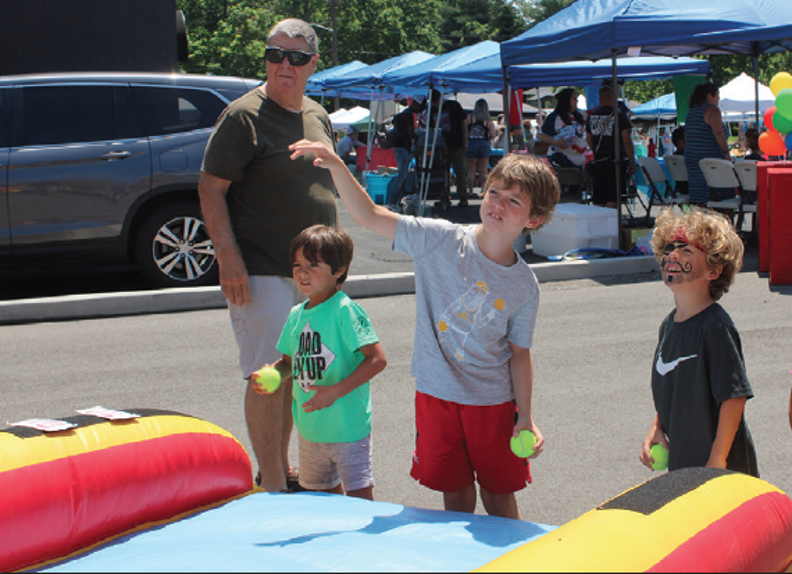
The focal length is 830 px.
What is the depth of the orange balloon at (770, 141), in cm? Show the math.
Opposite edges: (758, 142), (784, 142)
Real size ≈ 28.8 cm
Apparent size = 784 - 758 = 26 px
Distance from the camera = focal length × real size / apparent size = 830 × 28.8 / 26 = 919.4 cm
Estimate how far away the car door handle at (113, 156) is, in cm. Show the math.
Opposite edges: (100, 156), (131, 154)
Real size ≈ 28.9 cm
Apparent size = √((131 - 100)² + (156 - 154)²) = 31 px
Distance from the camera = focal length × real size / apparent size = 830 × 28.9 / 31 = 773.8 cm
